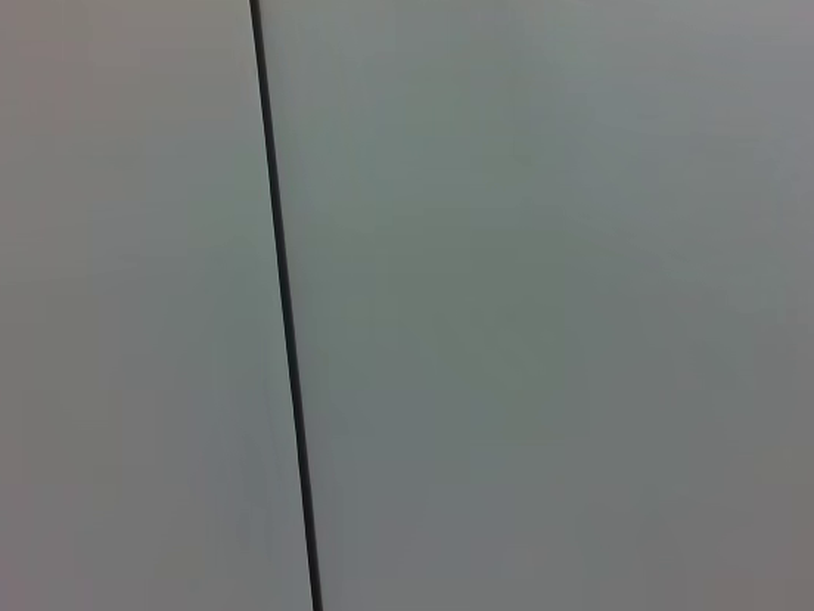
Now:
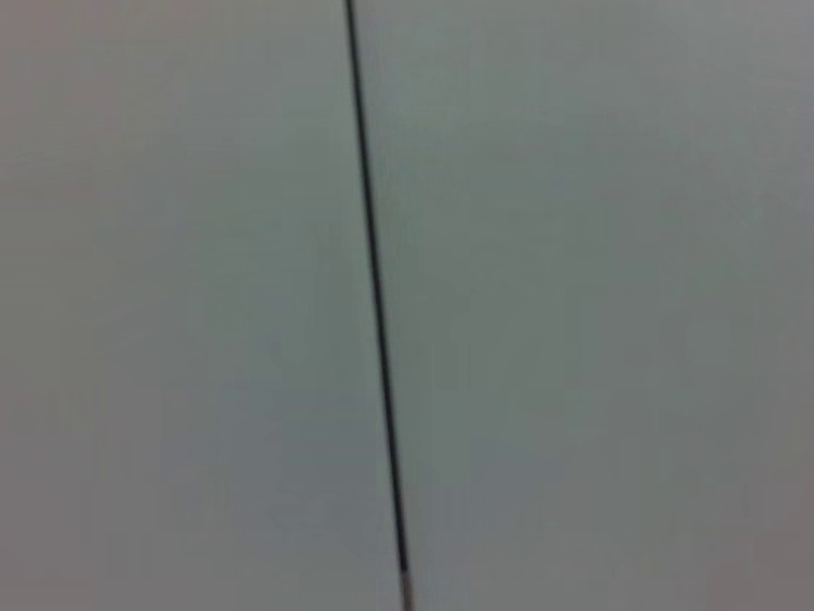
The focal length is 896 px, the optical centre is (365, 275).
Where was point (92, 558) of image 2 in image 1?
out of view
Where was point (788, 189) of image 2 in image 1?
[711, 292]
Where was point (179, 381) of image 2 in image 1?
[89, 517]
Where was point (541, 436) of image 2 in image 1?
[480, 555]
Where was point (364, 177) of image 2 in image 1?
[289, 286]
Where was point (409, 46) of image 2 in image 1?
[333, 150]
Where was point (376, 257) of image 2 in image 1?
[303, 370]
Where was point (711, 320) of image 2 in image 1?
[643, 427]
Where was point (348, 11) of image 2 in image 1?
[269, 113]
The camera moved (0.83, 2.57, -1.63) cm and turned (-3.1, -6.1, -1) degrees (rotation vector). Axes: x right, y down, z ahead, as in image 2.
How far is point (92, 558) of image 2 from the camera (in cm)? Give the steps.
In image 1: out of view, so can't triangulate
Depth ≈ 33.3 cm
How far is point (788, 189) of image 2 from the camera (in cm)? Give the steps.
In image 1: (711, 292)
Lens distortion: small
Without the rotation = (711, 292) rotated by (3.1, 6.1, 1) degrees = (826, 250)
Disparity in y = 250 − 189 = 61 px
Pixels from centre = 250 − 275 = -25 px
Depth = (focal length × move down − pixels from centre × move ahead) / disparity = (896 × 2.57 − (-25) × (-1.63)) / 61 = (2302.72 − 40.75) / 61 = 2261.97 / 61 = 37.1 cm
